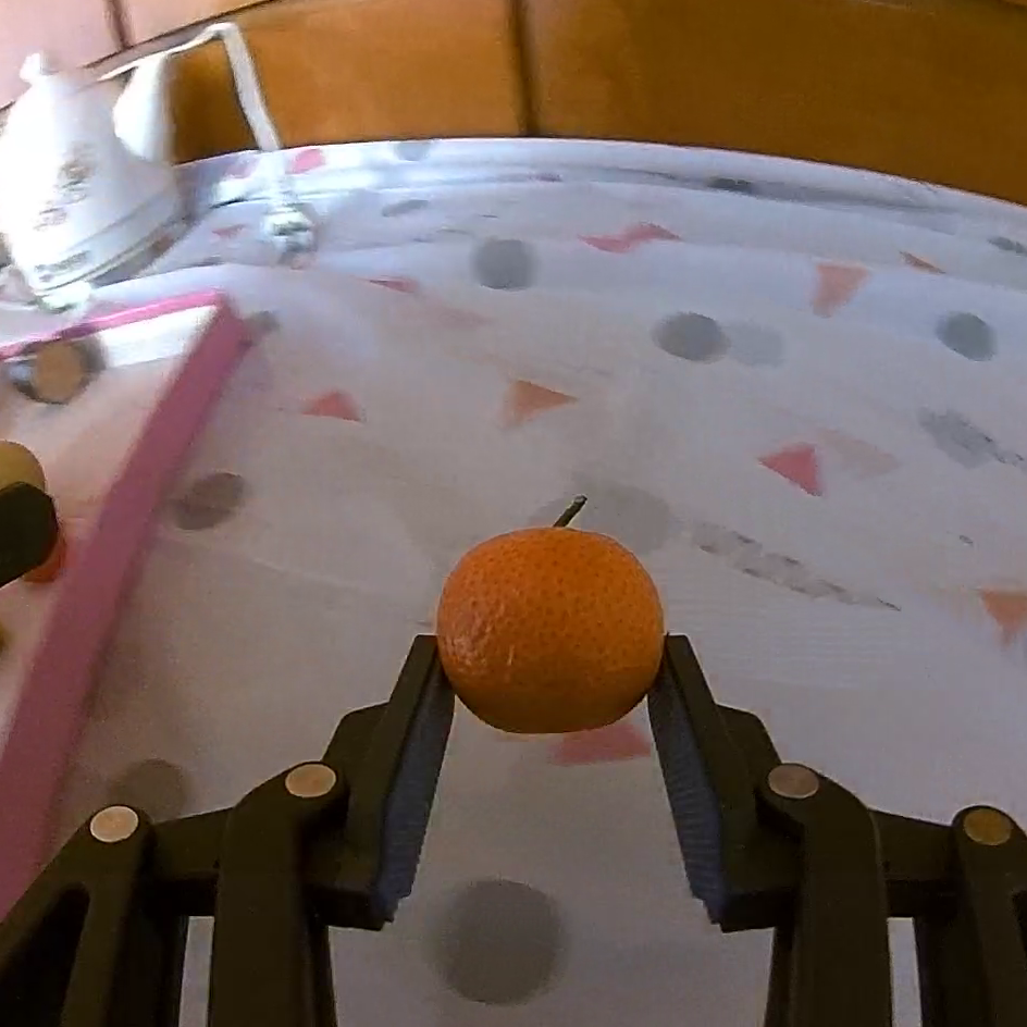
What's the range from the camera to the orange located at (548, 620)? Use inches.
4.1 in

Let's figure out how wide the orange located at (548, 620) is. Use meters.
0.038 m

